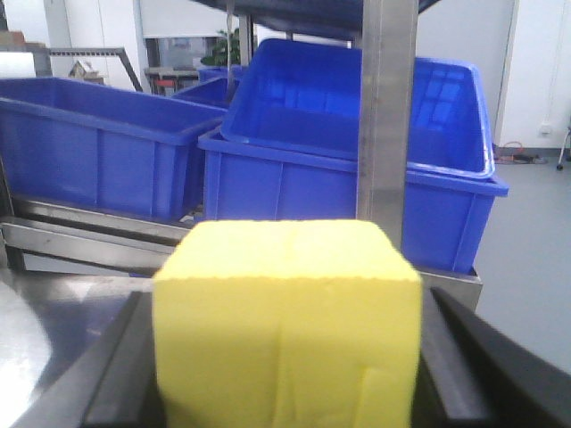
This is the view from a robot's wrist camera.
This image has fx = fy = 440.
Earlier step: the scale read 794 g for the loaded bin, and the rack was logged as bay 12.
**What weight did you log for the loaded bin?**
794 g

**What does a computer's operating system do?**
It manages the computer's hardware and lets other programs run on it.

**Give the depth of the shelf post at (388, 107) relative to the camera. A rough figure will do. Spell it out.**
Five hundred thirty-three millimetres.

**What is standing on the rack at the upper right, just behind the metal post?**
It is a blue plastic bin.

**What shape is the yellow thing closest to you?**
It is roughly a rectangular block with rounded-looking corners.

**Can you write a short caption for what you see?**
A blurry yellow block looms in front of a metal rack holding blue plastic bins.

